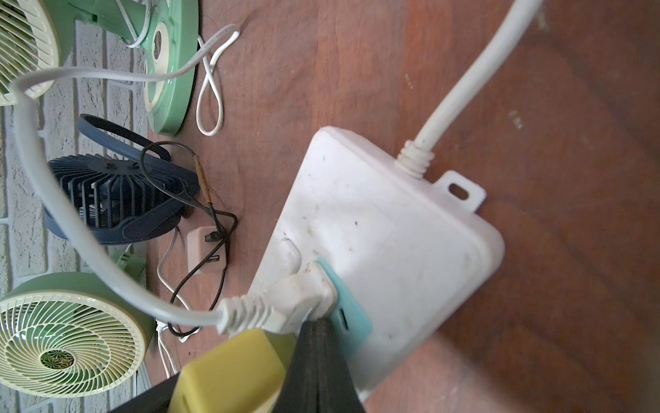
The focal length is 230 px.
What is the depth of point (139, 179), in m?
0.26
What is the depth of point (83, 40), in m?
0.46
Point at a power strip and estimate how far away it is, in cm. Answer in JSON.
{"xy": [404, 247], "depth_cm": 7.3}
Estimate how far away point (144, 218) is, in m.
0.26
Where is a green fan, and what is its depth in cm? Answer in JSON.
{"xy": [74, 336], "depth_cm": 39.2}
